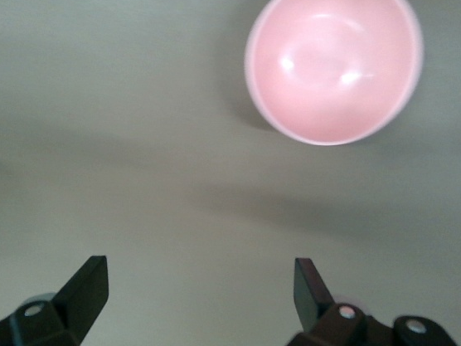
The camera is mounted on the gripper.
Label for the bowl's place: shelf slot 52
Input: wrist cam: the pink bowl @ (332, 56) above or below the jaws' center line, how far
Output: 5.1 in up in the wrist view.
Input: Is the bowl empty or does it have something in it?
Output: The bowl looks empty.
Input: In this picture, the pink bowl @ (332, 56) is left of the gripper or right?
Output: Right, judging by the image.
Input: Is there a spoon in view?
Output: No, there isn't.
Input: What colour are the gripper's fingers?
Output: Black
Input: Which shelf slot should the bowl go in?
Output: Slot 52
